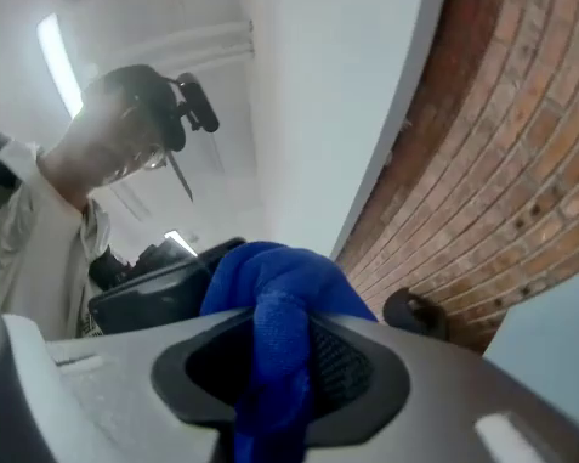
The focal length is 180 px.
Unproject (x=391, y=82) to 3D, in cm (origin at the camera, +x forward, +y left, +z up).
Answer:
(36.8, -27.8, 39.4)

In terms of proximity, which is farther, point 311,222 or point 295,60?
point 311,222

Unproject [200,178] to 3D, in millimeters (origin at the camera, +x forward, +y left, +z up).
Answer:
(2096, 1109, 660)

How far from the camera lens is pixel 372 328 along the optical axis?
7.8cm

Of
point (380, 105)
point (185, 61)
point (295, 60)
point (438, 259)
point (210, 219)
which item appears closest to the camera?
point (380, 105)

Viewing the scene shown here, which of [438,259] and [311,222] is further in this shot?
[311,222]

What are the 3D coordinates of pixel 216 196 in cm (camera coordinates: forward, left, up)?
(245.3, 103.0, 49.1)

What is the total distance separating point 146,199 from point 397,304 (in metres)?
2.681

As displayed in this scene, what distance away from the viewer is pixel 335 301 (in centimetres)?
10.8

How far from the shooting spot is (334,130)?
2.238ft

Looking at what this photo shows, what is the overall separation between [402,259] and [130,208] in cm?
284.4

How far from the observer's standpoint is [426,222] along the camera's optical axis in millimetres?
598

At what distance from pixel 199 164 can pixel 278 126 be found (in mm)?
1235

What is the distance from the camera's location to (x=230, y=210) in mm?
2801

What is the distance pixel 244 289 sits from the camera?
10.8 cm

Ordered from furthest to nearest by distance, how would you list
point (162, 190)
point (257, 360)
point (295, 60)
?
point (162, 190) > point (295, 60) > point (257, 360)

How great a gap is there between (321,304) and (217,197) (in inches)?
104.34

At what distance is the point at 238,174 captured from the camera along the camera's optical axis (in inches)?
90.89

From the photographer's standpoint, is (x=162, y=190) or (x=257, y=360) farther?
(x=162, y=190)

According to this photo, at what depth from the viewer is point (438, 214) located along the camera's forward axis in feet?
1.760

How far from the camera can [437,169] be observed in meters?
0.482

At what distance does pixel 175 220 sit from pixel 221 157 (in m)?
1.235

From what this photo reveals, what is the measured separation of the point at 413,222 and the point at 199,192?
93.96 inches
